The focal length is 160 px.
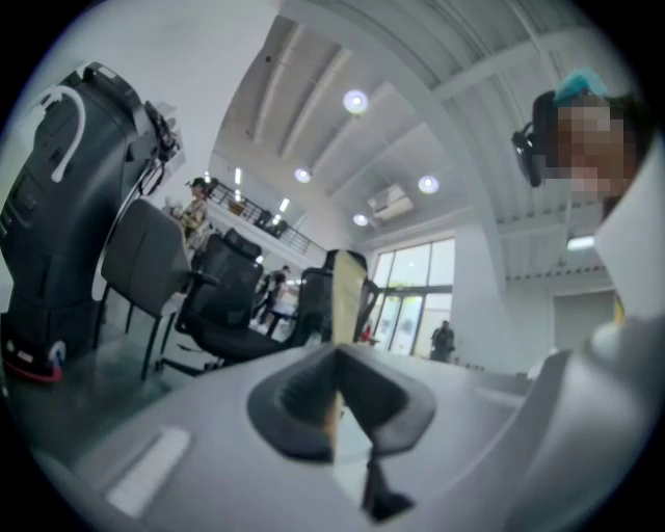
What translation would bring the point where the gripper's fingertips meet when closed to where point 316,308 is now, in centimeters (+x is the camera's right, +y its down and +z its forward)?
(-11.7, 19.8, 80.3)

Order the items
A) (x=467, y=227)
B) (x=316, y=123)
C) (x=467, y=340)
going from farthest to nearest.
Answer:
1. (x=316, y=123)
2. (x=467, y=227)
3. (x=467, y=340)

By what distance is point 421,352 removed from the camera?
349.5cm

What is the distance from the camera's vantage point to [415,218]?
16.320 feet

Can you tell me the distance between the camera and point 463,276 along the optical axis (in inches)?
125.41

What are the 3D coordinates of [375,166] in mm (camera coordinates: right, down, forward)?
(1380, -3366, 4673)

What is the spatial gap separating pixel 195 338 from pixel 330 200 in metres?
6.905

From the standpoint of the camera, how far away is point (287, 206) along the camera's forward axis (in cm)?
615.7

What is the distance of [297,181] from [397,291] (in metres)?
5.754

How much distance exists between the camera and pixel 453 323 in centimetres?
294.3

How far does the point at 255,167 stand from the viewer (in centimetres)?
512.4

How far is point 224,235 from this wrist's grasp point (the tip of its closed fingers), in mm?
1263

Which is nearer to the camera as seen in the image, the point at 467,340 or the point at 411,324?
the point at 467,340

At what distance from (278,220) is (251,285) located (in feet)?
16.892

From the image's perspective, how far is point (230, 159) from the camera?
4666 mm

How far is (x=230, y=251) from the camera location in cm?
103.9

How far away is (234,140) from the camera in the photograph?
4505 millimetres

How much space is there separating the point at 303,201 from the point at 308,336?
241.53 inches

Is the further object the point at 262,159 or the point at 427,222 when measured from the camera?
the point at 262,159

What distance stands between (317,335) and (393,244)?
5715 millimetres

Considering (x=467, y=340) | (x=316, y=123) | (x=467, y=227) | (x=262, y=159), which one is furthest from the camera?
(x=262, y=159)

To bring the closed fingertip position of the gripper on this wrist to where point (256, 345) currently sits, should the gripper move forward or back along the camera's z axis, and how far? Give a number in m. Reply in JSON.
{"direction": "forward", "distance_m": 0.543}

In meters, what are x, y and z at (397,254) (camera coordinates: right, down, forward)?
(2.500, -0.485, 5.970)

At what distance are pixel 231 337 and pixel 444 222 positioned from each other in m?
5.565

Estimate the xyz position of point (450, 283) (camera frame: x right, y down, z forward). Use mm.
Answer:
(3187, 468, 3727)

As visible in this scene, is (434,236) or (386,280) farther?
(386,280)

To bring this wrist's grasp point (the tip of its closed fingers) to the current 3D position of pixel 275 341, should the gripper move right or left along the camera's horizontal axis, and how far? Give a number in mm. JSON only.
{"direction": "left", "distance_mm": 367}
